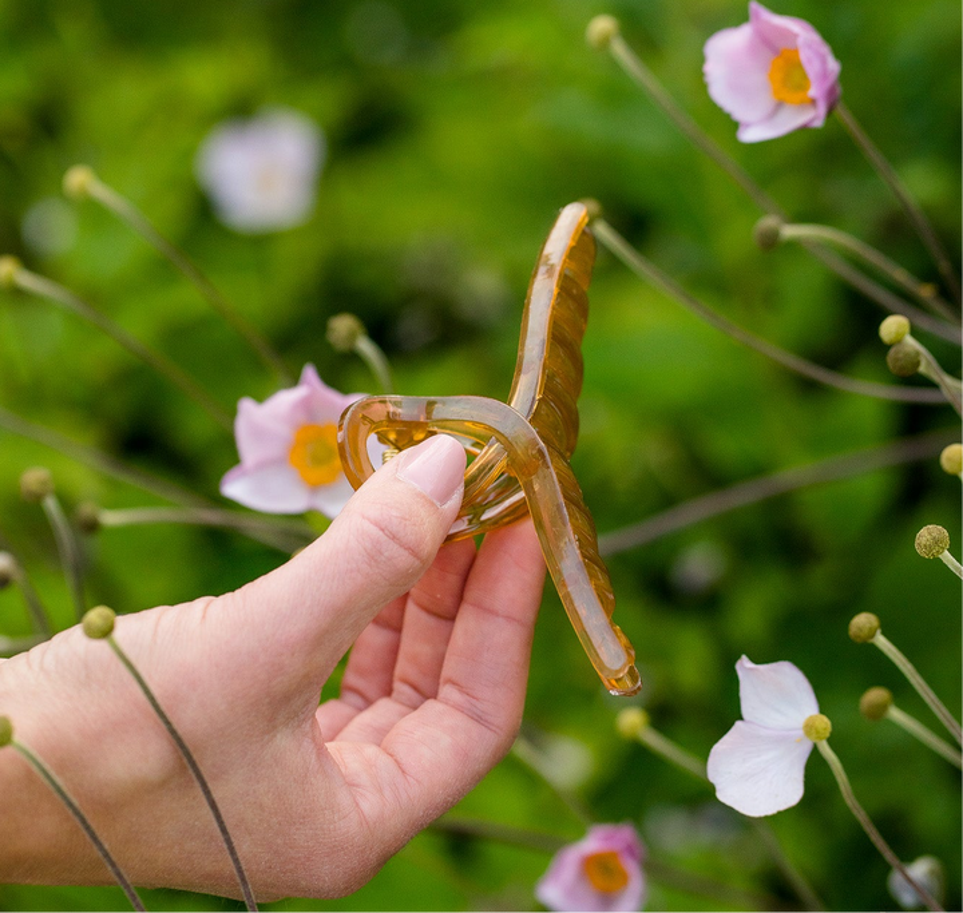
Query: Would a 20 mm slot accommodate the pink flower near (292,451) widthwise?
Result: no
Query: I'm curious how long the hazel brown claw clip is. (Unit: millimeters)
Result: approximately 110 mm
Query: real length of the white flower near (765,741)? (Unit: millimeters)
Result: approximately 35 mm
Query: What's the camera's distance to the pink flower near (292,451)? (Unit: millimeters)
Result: approximately 476 mm
